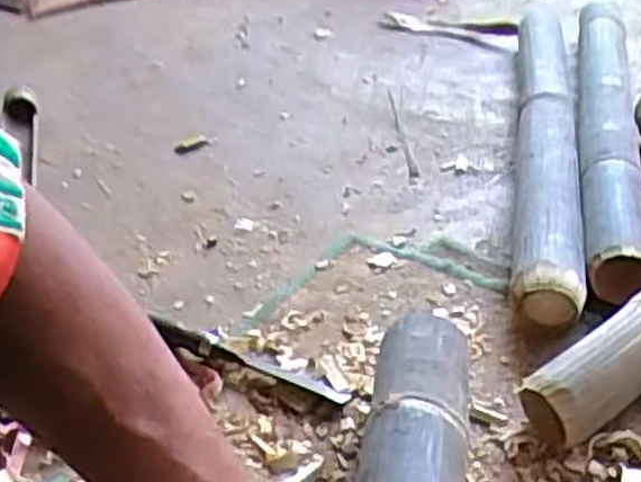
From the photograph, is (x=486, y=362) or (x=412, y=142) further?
(x=412, y=142)

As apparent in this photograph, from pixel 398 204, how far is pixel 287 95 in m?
0.290

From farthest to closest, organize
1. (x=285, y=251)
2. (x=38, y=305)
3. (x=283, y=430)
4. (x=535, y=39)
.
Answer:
1. (x=535, y=39)
2. (x=285, y=251)
3. (x=283, y=430)
4. (x=38, y=305)

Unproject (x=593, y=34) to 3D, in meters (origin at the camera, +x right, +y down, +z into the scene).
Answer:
(0.357, -0.270, 1.095)

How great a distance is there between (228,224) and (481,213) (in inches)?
10.73

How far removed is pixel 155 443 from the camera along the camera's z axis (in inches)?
14.61

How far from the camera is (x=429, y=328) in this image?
2.114 feet

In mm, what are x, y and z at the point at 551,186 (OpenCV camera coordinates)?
(225, -53, 815)

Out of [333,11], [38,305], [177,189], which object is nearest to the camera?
[38,305]

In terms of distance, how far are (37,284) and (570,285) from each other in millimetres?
469

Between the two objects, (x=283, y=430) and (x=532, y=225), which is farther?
(x=532, y=225)

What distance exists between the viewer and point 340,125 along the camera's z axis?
42.71 inches

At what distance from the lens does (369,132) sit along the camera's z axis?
1062 mm

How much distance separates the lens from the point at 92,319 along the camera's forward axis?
14.61 inches

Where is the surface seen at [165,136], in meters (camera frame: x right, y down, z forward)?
(-0.199, -0.134, 1.094)

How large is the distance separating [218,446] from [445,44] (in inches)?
37.96

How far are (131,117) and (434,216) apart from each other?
0.468 meters

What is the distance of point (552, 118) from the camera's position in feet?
3.042

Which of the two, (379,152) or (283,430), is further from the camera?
(379,152)

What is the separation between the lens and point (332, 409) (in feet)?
2.220

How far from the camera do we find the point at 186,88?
123.1cm

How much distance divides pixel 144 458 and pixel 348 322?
0.409 meters

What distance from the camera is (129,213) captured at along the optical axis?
1028 millimetres
